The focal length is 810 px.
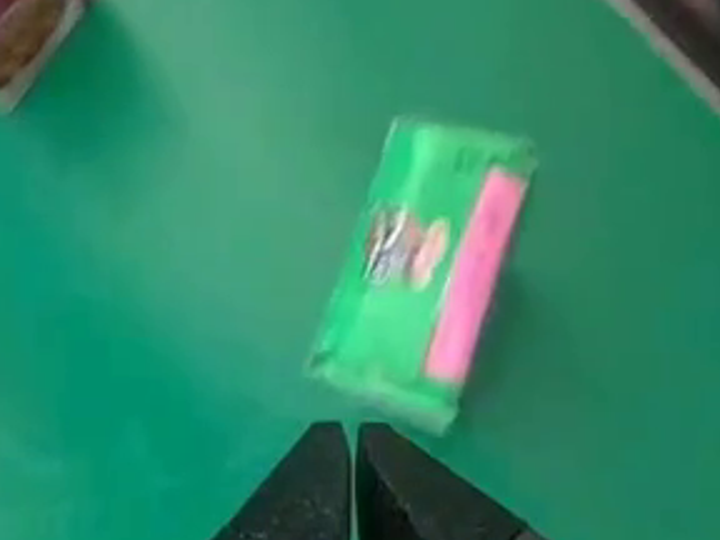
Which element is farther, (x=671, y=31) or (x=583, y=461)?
(x=671, y=31)

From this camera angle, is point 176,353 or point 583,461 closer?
point 583,461

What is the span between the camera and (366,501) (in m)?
0.087

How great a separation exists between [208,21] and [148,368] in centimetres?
16.4

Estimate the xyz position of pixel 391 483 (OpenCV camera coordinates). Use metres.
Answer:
(0.003, 0.022, 0.085)

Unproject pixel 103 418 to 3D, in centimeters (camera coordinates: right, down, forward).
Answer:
(-11.0, 6.4, 33.4)

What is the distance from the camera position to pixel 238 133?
1.185 feet

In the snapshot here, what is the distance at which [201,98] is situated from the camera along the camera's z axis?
36.8cm

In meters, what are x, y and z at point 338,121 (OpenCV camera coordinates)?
(-0.010, -0.064, 0.356)

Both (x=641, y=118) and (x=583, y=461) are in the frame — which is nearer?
(x=583, y=461)

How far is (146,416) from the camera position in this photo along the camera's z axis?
0.332 metres

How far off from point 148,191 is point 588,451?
0.701 ft

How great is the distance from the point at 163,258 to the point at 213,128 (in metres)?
0.063

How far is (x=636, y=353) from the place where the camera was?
12.47 inches

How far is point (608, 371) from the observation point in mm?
316

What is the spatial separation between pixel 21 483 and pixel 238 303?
0.400 feet

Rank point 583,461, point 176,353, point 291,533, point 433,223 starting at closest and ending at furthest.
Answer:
point 291,533
point 433,223
point 583,461
point 176,353

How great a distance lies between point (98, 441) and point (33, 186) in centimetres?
12.4

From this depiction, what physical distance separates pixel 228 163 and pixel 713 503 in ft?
0.769

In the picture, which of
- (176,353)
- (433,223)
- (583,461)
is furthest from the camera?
(176,353)

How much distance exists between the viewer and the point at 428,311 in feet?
0.671

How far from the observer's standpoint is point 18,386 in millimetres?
343

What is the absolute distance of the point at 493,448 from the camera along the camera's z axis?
1.027ft
